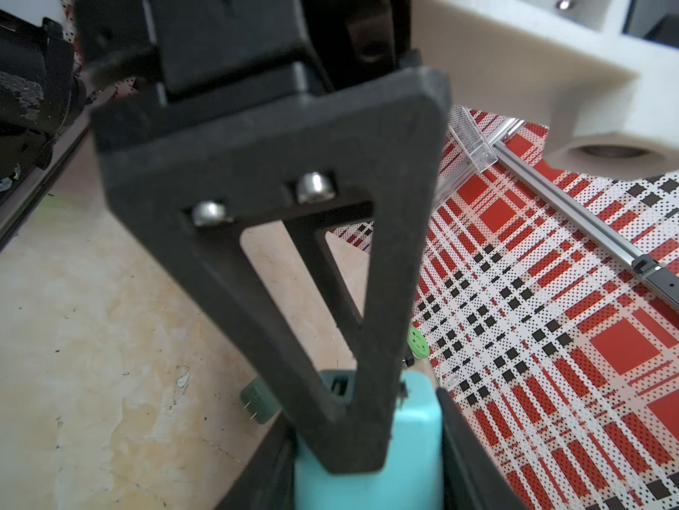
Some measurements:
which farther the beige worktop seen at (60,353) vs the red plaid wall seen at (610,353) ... The red plaid wall.
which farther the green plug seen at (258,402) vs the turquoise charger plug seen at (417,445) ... The green plug.
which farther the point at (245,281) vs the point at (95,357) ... The point at (95,357).
